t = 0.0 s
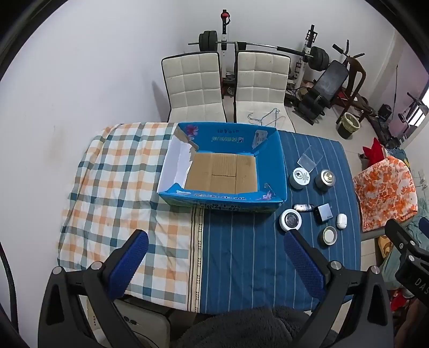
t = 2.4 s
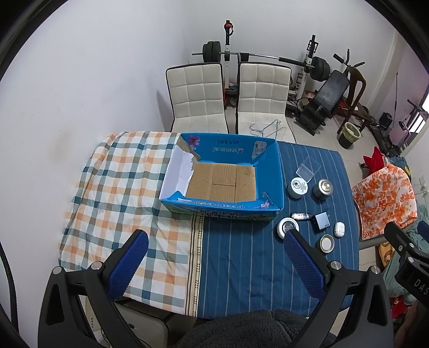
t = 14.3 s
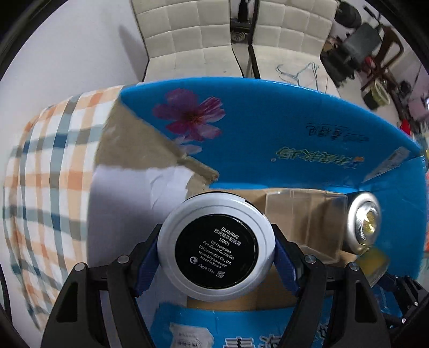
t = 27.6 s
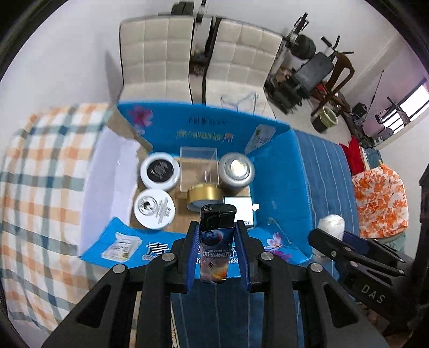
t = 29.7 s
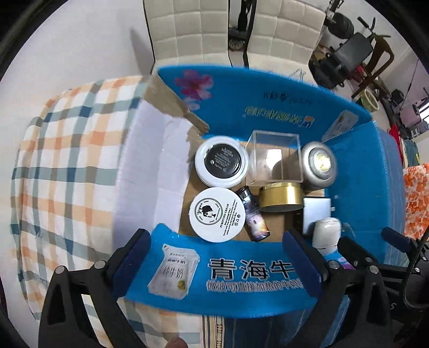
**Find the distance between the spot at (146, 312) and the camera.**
about 193 millimetres

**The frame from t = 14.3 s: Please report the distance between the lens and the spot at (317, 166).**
about 138 millimetres

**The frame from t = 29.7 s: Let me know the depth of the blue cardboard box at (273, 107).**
about 192 millimetres

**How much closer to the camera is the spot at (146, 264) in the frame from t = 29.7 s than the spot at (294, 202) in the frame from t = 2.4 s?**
363 millimetres

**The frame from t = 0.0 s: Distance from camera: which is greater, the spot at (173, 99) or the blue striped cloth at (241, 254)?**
the spot at (173, 99)

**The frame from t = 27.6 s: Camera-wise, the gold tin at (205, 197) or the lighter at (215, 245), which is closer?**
the lighter

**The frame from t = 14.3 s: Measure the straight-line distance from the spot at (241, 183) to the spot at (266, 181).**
about 26 millimetres

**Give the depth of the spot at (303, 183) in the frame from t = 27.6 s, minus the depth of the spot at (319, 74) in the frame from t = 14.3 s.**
-295 millimetres

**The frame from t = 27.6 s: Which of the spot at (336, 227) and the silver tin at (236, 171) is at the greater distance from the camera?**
the silver tin at (236, 171)

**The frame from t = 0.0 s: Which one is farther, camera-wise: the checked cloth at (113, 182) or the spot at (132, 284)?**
the checked cloth at (113, 182)

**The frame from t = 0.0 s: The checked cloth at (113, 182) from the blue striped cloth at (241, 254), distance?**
about 525 millimetres

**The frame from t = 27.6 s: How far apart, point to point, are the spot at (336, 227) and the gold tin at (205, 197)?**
about 188 millimetres

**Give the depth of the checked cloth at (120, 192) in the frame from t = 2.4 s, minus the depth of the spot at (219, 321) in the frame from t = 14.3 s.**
427 millimetres

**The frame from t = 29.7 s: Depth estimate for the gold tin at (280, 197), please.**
about 183 millimetres

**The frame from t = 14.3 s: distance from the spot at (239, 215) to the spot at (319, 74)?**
about 844 millimetres

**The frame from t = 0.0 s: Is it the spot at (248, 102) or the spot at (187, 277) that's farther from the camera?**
the spot at (248, 102)

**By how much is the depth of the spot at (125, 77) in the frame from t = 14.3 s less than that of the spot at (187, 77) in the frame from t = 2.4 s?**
331 millimetres

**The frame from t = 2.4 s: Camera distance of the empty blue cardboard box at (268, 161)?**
about 518 millimetres

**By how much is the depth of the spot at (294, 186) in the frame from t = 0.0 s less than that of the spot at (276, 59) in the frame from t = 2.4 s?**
974 millimetres

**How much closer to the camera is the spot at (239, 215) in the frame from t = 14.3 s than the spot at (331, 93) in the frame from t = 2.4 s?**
1241 millimetres

